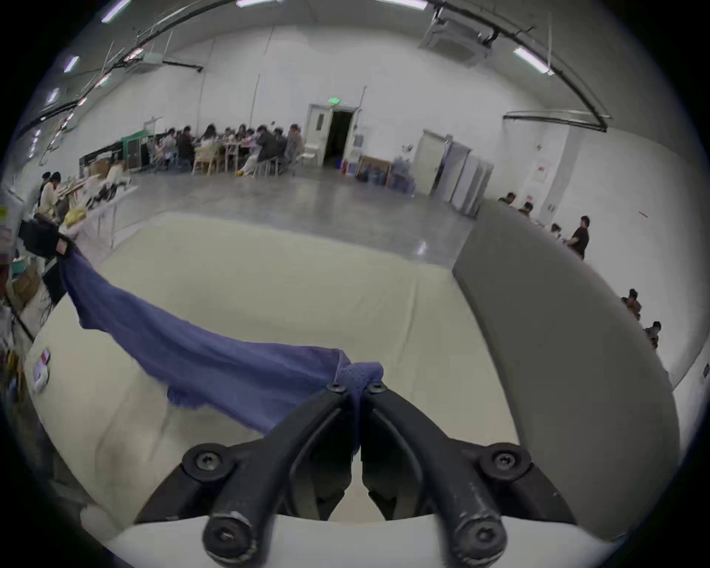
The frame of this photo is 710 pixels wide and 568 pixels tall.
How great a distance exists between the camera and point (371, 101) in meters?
4.546

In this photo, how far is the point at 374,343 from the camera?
2.106 feet

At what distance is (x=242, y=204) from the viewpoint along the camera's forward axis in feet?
8.233

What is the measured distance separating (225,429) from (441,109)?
738.0 cm

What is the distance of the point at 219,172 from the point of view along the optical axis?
385.5 cm

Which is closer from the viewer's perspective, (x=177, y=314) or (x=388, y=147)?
(x=177, y=314)

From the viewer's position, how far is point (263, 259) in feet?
2.819

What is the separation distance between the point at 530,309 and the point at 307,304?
771 millimetres

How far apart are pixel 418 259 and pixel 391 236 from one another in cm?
54.4

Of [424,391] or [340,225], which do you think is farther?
[340,225]

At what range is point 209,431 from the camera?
0.319 m

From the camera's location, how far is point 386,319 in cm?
73.9

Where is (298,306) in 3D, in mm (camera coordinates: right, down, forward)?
(-192, 76, 697)

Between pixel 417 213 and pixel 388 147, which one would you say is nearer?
pixel 417 213

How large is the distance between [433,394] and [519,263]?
56.3cm

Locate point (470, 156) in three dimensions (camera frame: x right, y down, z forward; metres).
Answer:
(3.502, -3.863, 4.989)

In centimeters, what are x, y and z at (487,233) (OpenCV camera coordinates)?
(63.1, -23.9, 86.0)

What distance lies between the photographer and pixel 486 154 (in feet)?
16.334

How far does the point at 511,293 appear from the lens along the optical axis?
0.652 m

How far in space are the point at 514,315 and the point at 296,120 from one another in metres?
7.036

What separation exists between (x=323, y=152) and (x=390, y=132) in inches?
83.38

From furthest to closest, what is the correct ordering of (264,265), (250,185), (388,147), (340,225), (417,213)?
(388,147) > (417,213) > (250,185) > (340,225) > (264,265)

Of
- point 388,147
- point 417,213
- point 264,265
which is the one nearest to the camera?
point 264,265
